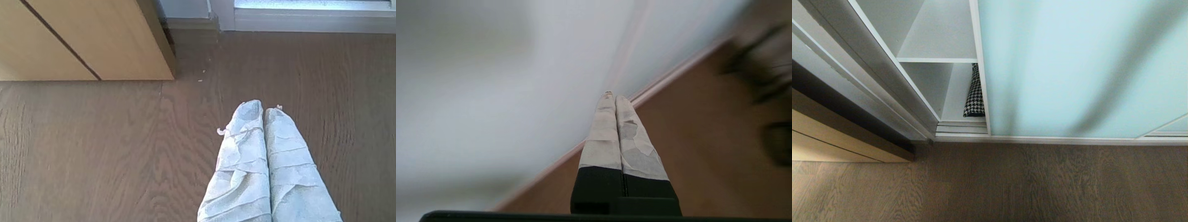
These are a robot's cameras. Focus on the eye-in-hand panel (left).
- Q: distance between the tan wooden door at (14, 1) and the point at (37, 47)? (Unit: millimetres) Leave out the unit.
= 131
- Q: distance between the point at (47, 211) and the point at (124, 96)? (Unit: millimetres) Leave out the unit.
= 265
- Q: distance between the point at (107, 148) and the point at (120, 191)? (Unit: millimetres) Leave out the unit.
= 92
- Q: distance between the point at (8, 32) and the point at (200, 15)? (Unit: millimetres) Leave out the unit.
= 333
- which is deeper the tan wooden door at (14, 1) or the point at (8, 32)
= point at (8, 32)
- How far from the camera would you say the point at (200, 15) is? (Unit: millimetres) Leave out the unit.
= 709
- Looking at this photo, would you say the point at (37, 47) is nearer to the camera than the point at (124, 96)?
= yes
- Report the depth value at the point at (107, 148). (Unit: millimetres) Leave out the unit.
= 712
